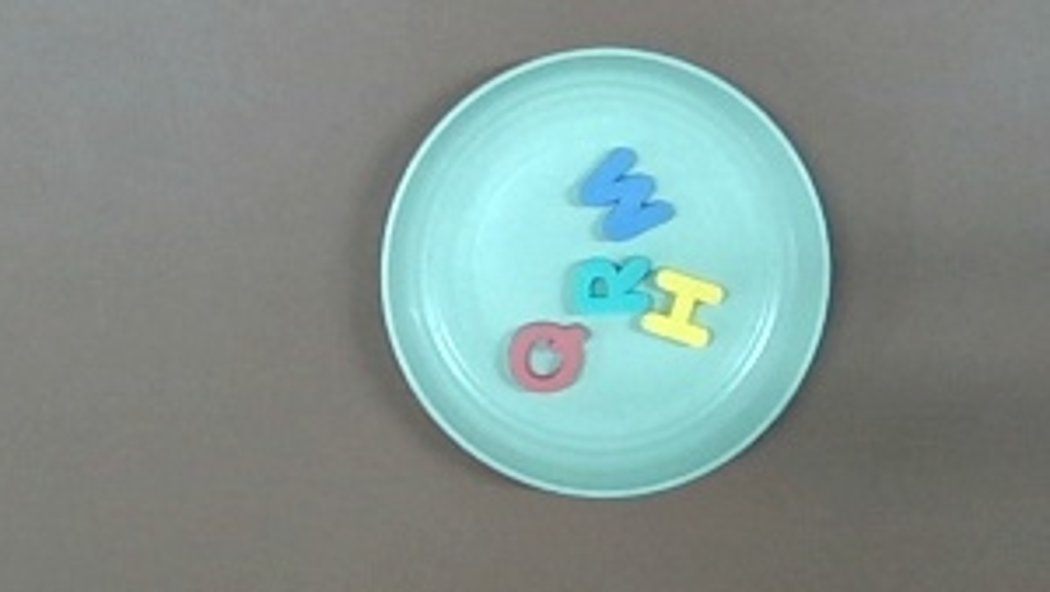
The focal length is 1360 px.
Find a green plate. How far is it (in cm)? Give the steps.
Pixel: (512, 218)
Opposite edges: (605, 50), (605, 495)
Size in pixels = 495 - 50 = 445 px
Actual size: about 19.8 cm
Depth = focal length * actual size / size in pixels = 1360 * 19.8 / 445 = 60.5 cm
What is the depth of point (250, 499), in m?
0.623
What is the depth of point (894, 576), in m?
0.640
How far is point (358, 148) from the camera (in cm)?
61.8
